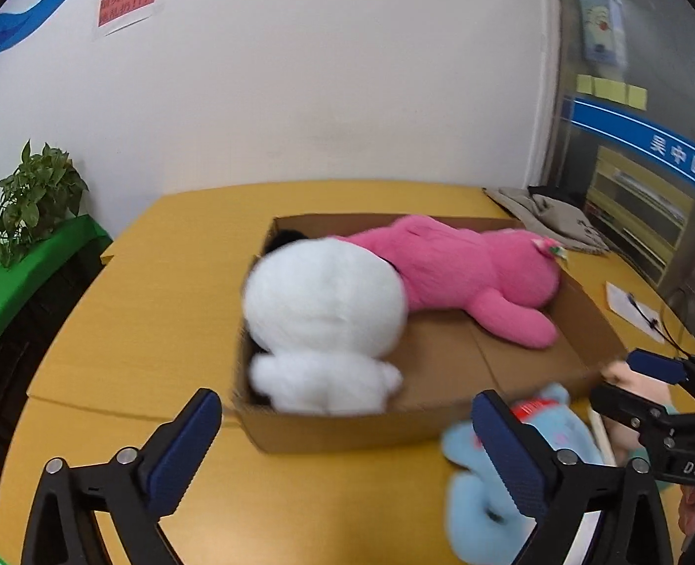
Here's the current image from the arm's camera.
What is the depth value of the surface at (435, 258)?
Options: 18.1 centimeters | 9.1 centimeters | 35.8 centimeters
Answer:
35.8 centimeters
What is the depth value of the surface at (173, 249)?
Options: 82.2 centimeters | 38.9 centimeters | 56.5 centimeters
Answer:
56.5 centimeters
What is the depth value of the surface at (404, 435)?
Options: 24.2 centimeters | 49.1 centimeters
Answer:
24.2 centimeters
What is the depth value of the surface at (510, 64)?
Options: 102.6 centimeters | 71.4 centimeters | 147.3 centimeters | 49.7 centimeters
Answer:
71.4 centimeters
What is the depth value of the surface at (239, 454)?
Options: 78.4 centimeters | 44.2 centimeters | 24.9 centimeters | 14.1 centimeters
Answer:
24.9 centimeters
